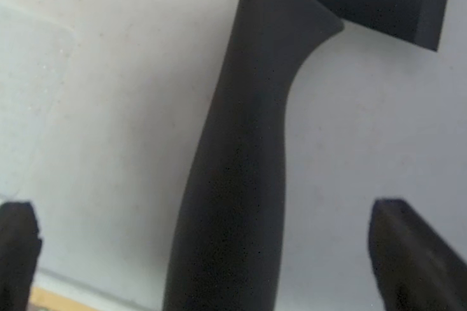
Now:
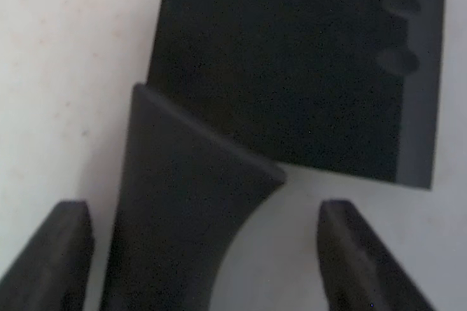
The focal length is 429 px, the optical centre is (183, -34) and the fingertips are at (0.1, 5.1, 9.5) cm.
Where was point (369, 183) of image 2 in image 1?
[396, 40]
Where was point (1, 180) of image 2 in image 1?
out of view
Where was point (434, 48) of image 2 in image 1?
out of view
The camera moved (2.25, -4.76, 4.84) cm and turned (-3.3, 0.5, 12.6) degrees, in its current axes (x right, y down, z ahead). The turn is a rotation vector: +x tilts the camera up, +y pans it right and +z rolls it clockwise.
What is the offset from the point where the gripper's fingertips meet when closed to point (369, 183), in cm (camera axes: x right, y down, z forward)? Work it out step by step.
In image 1: (396, 40)
Lens distortion: small
With the camera's turn undone = (396, 40) rotated by (3.3, -0.5, -12.6) degrees = (399, -32)
Shift in y = -32 - 183 = -215 px
Pixels from centre = -32 - (-34) = 2 px
Depth = (focal length * move down - pixels from centre * move ahead) / shift = (429 * (-4.76) - 2 * 4.84) / (-215) = (-2042.04 - 9.68) / (-215) = -2051.72 / (-215) = 9.5 cm
Right of the camera ≈ 4.1 cm
Down from the camera ≈ 4.5 cm
From the fingertips = (right, down, depth) - fingertips = (4.1, 4.5, 9.5) - (0.1, 5.1, 9.5) = (4.0, -0.6, 0.0) cm
Between the fingers? maybe
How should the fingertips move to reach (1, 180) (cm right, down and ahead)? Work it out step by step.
In image 1: out of view, so can't triangulate
Estimated depth ≈ 9.7 cm
Right of the camera ≈ -4.1 cm
Down from the camera ≈ 4.5 cm
From the fingertips = (right, down, depth) - fingertips = (-4.1, 4.5, 9.7) - (0.1, 5.1, 9.5) = (-4.2, -0.6, 0.2) cm
Between the fingers? maybe
